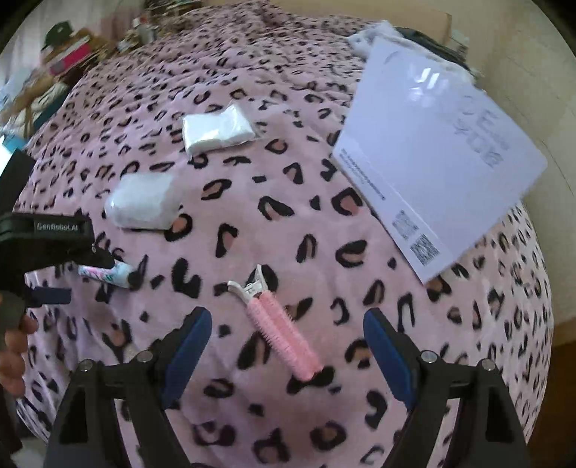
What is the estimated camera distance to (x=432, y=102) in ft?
0.446

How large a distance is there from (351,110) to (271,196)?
0.457 feet

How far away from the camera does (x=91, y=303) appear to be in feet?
0.604

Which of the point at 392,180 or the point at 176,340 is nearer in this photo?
the point at 176,340

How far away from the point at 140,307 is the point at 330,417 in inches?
8.33

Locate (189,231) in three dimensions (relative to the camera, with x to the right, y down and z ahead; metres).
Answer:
(-0.102, -0.003, 0.223)

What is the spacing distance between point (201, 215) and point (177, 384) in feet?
0.627

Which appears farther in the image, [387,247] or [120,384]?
[387,247]

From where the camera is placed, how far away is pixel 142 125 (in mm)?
320

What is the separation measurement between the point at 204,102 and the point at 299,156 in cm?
21.2

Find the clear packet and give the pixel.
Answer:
[216,130]

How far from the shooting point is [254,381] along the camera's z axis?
0.169 meters

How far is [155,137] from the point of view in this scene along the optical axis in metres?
0.300

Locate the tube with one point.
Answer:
[108, 273]

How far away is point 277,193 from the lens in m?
0.256

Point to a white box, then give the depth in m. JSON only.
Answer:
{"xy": [440, 189], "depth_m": 0.163}

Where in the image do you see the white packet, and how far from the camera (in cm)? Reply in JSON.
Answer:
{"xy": [143, 206], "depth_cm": 20.1}

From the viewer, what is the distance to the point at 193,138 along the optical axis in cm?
26.3

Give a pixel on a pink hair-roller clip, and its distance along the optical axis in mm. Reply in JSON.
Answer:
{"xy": [278, 328], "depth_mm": 174}

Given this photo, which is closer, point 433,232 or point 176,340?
point 176,340

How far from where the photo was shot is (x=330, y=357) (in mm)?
183

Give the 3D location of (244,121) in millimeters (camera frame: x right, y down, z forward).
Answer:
(-58, -154, 284)
